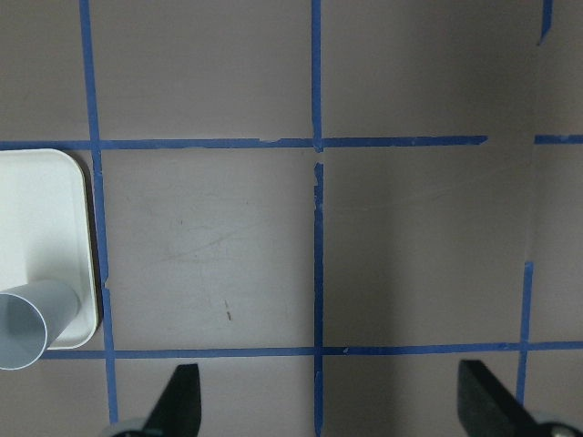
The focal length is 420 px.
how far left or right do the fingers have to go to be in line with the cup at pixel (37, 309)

0.253 m left

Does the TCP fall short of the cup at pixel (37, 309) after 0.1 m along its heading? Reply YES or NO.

YES

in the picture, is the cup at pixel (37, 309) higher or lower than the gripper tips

higher

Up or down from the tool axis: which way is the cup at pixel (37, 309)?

down

